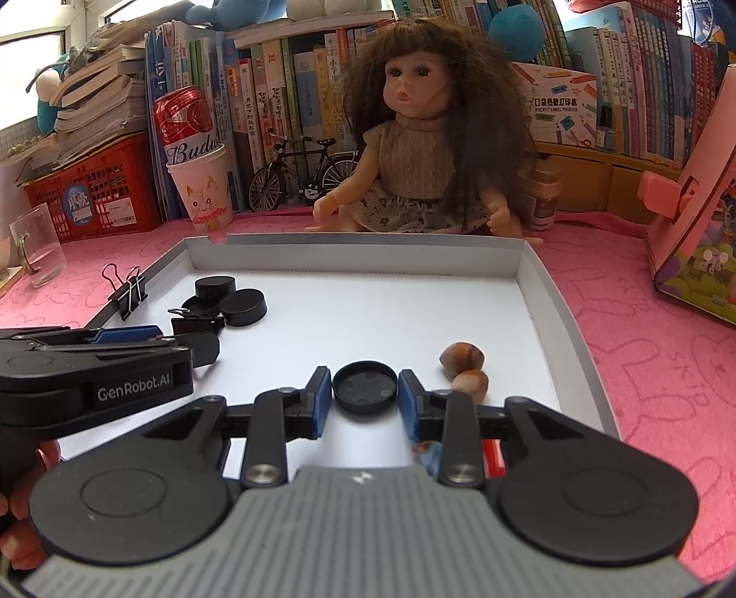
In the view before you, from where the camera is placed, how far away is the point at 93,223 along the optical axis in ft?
1.471

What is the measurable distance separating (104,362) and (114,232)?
49.9 cm

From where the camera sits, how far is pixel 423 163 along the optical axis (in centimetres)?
30.4

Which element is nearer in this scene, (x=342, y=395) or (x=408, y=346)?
(x=342, y=395)

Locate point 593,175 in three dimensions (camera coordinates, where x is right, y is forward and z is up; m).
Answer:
(0.282, 0.335, 0.144)

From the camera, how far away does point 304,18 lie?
338 millimetres

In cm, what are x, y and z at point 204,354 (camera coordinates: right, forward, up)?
(-9.1, 17.9, -3.5)

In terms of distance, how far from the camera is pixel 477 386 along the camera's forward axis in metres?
0.155

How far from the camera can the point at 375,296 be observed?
0.246 metres

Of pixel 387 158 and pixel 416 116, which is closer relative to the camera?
pixel 416 116

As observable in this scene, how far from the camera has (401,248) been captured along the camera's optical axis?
0.262 m

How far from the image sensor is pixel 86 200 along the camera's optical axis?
0.427 meters

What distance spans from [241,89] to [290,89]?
0.068 metres

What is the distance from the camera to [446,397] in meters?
0.097

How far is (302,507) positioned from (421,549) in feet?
0.067

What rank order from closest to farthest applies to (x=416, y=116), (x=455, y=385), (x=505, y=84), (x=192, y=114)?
1. (x=455, y=385)
2. (x=505, y=84)
3. (x=416, y=116)
4. (x=192, y=114)

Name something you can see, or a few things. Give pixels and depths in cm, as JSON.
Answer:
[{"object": "black round cap", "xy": [365, 387], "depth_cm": 16.5}]
